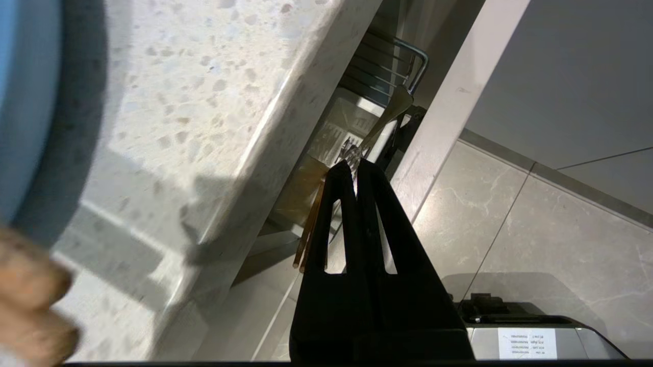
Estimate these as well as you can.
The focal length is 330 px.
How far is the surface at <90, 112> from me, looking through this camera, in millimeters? 117
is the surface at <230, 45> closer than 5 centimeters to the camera no
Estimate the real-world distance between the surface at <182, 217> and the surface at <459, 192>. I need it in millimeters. 889
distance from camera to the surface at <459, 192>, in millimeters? 904
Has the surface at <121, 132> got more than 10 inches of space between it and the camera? no
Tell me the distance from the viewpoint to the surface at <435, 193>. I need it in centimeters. 91.1
